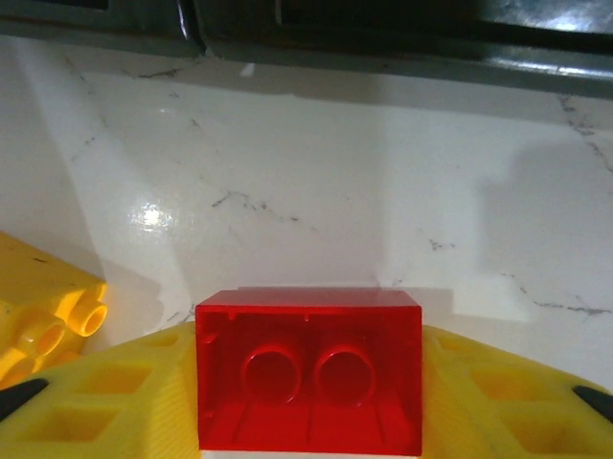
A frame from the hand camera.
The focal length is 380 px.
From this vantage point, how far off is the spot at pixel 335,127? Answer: roughly 10 centimeters
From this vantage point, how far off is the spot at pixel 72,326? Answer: roughly 9 centimeters
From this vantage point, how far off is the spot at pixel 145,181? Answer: roughly 11 centimeters
